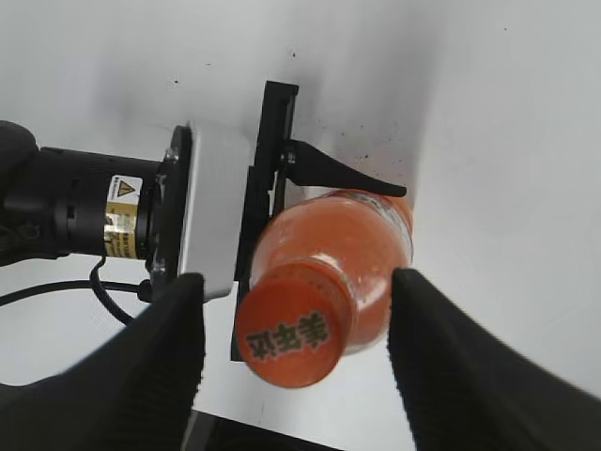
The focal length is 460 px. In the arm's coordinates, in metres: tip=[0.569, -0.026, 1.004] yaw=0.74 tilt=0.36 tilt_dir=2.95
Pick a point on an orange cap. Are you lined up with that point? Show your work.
Orange cap: pixel (293, 321)
Spot straight below the gripper: (298, 305)
Error right in the image ≈ 0.000 m
Error up in the image ≈ -0.003 m
Image right, in the arm's axes = (cos(yaw), sin(yaw)) = (cos(0.74), sin(0.74)) = (0.738, 0.674)
Image up, in the arm's axes = (-sin(yaw), cos(yaw)) = (-0.674, 0.738)
Move = error right * image right + error up * image up = 0.000 * (0.738, 0.674) + (-0.003) * (-0.674, 0.738) = (0.002, -0.002) m
Target = tip + move = (0.569, -0.026) + (0.002, -0.002) = (0.571, -0.028) m
Length of the move = sqrt(0.002^2 + (-0.002)^2) = 0.003 m
Lined up (within 0.02 m)? 0.003 < 0.02, so yes
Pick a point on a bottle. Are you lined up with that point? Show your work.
Bottle: pixel (315, 305)
Spot straight below the gripper: (298, 305)
Error right in the image ≈ 0.005 m
Error up in the image ≈ 0.001 m
Image right, in the arm's axes = (cos(yaw), sin(yaw)) = (cos(0.74), sin(0.74)) = (0.738, 0.674)
Image up, in the arm's axes = (-sin(yaw), cos(yaw)) = (-0.674, 0.738)
Move = error right * image right + error up * image up = 0.005 * (0.738, 0.674) + 0.001 * (-0.674, 0.738) = (0.003, 0.004) m
Target = tip + move = (0.569, -0.026) + (0.003, 0.004) = (0.572, -0.022) m
Length of the move = sqrt(0.003^2 + 0.004^2) = 0.005 m
Lined up (within 0.02 m)? 0.005 < 0.02, so yes
